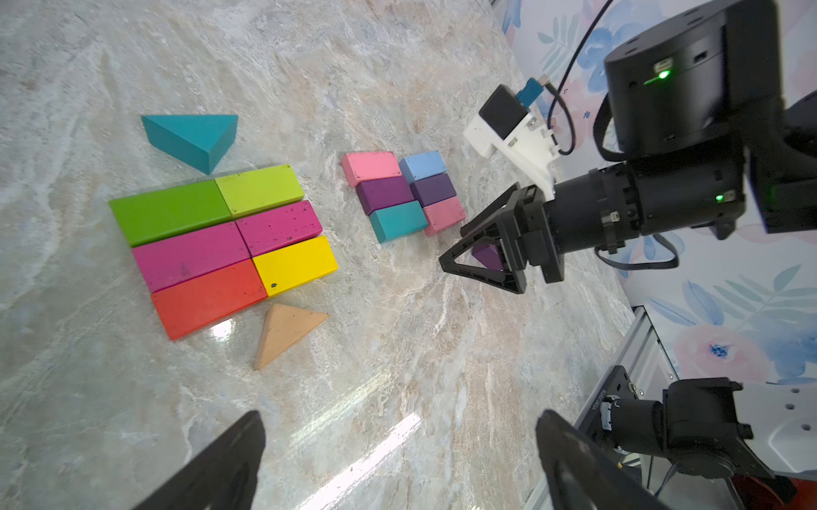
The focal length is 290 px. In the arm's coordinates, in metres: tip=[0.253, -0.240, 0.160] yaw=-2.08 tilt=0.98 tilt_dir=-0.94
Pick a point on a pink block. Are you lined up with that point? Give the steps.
Pink block: pixel (188, 256)
Going straight down, the gripper lands at: (297, 401)
Gap right in the image ≈ -0.085 m
Gap up in the image ≈ 0.085 m
Image right, in the arm's axes = (cos(yaw), sin(yaw)) = (cos(-2.08), sin(-2.08)) = (-0.487, -0.873)
Image up, in the arm's axes = (-sin(yaw), cos(yaw)) = (0.873, -0.487)
Move = gap right × image right + gap up × image up = -0.085 × (-0.487, -0.873) + 0.085 × (0.873, -0.487) = (0.116, 0.033) m
Goal = tip + move = (0.253, -0.240) + (0.116, 0.033) = (0.369, -0.207) m
Length of the move = √(0.116² + 0.033²) = 0.121 m
Lined up (within 0.02 m)? 0.121 ≥ 0.02, so no
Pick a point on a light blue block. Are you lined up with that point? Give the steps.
Light blue block: pixel (197, 139)
Going straight down, the gripper lands at: (297, 401)
Gap right in the image ≈ -0.097 m
Gap up in the image ≈ 0.160 m
Image right, in the arm's axes = (cos(yaw), sin(yaw)) = (cos(-2.08), sin(-2.08)) = (-0.487, -0.873)
Image up, in the arm's axes = (-sin(yaw), cos(yaw)) = (0.873, -0.487)
Move = gap right × image right + gap up × image up = -0.097 × (-0.487, -0.873) + 0.160 × (0.873, -0.487) = (0.187, 0.007) m
Goal = tip + move = (0.253, -0.240) + (0.187, 0.007) = (0.440, -0.233) m
Length of the move = √(0.187² + 0.007²) = 0.187 m
Lined up (within 0.02 m)? 0.187 ≥ 0.02, so no
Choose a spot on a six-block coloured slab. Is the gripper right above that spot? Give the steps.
Six-block coloured slab: pixel (200, 301)
Going straight down, the gripper lands at: (297, 401)
Gap right in the image ≈ -0.073 m
Gap up in the image ≈ 0.058 m
Image right, in the arm's axes = (cos(yaw), sin(yaw)) = (cos(-2.08), sin(-2.08)) = (-0.487, -0.873)
Image up, in the arm's axes = (-sin(yaw), cos(yaw)) = (0.873, -0.487)
Move = gap right × image right + gap up × image up = -0.073 × (-0.487, -0.873) + 0.058 × (0.873, -0.487) = (0.086, 0.035) m
Goal = tip + move = (0.253, -0.240) + (0.086, 0.035) = (0.339, -0.205) m
Length of the move = √(0.086² + 0.035²) = 0.093 m
Lined up (within 0.02 m)? 0.093 ≥ 0.02, so no
